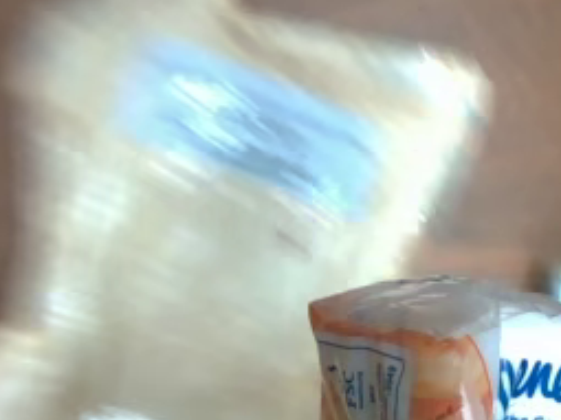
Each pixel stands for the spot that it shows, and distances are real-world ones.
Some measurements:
The segment joining the spot at pixel (335, 291) and the spot at pixel (196, 97) has a length of 3.0 inches.
Between the spot at pixel (56, 328) and the spot at pixel (515, 240), the distance is 6.6 inches.
From where the picture was taken, the spot at pixel (196, 97) is about 9.4 inches away.
The depth of the spot at pixel (159, 355) is 10.2 inches.
From where the picture was taken, the spot at pixel (56, 328) is about 10.2 inches away.
Measured from the camera, the spot at pixel (203, 111) is 9.4 inches away.
